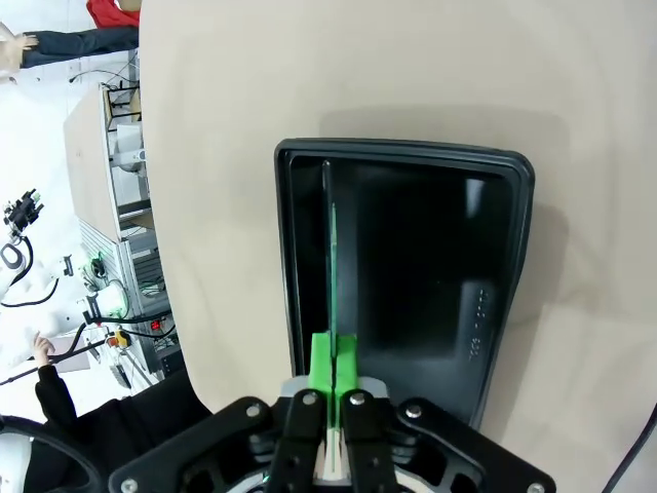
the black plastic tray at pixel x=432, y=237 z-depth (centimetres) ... 16.1
